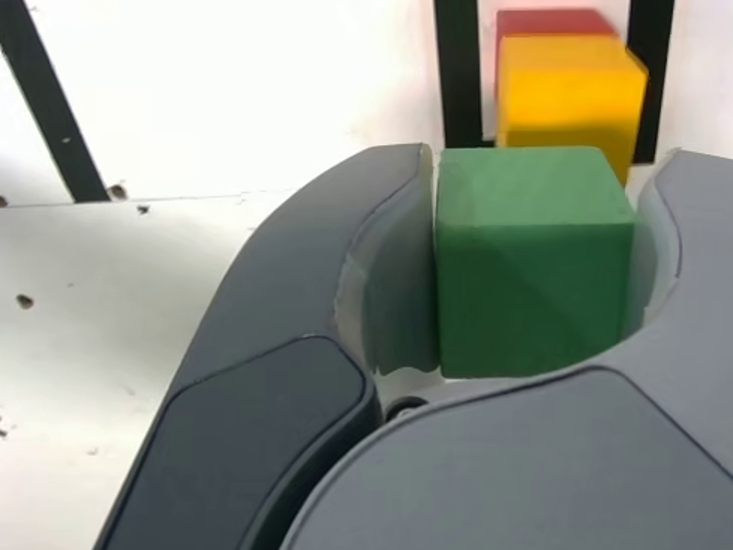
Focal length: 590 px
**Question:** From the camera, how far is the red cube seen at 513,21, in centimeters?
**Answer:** 22.7 centimetres

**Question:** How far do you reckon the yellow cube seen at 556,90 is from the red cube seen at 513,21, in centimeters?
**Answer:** 6.7 centimetres

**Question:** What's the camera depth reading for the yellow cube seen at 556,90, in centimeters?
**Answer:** 17.2 centimetres

